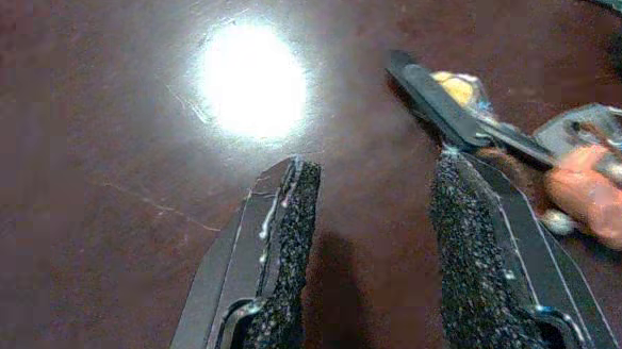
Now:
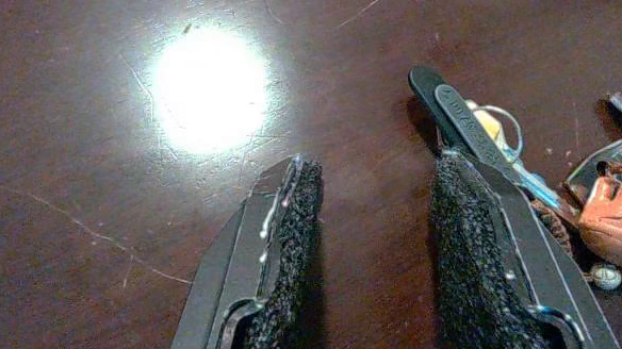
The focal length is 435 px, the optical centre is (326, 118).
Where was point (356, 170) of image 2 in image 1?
[347, 132]
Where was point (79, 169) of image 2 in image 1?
[141, 163]
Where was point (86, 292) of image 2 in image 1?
[161, 247]
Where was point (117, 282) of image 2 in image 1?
[180, 237]
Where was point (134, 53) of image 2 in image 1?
[165, 69]
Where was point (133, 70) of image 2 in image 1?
[166, 83]
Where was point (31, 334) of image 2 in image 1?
[131, 279]
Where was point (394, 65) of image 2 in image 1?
[370, 42]
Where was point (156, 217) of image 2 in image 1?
[200, 189]
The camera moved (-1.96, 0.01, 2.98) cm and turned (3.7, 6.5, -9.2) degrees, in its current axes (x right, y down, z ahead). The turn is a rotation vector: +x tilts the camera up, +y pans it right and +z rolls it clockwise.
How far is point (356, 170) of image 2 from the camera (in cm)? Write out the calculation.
In image 1: (347, 132)
Lens distortion: small
Corrected for the turn = (347, 132) rotated by (-3.7, -6.5, 9.2) degrees = (293, 159)
Disparity in x = 293 - 356 = -63 px
Pixels from centre = 293 - 326 = -33 px
Depth = (focal length * move right - pixels from centre * move ahead) / disparity = (435 * (-1.96) - (-33) * 2.98) / (-63) = (-852.6 - (-98.34)) / (-63) = -754.26 / (-63) = 12.0 cm
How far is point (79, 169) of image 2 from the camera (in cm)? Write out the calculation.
In image 1: (141, 163)
Lens distortion: small
Corrected for the turn = (141, 163) rotated by (-3.7, -6.5, 9.2) degrees = (71, 159)
Disparity in y = 159 - 169 = -10 px
Pixels from centre = 159 - 118 = 41 px
Depth = (focal length * move down - pixels from centre * move ahead) / disparity = (435 * 0.01 - 41 * 2.98) / (-10) = (4.35 - 122.18) / (-10) = -117.83 / (-10) = 11.8 cm
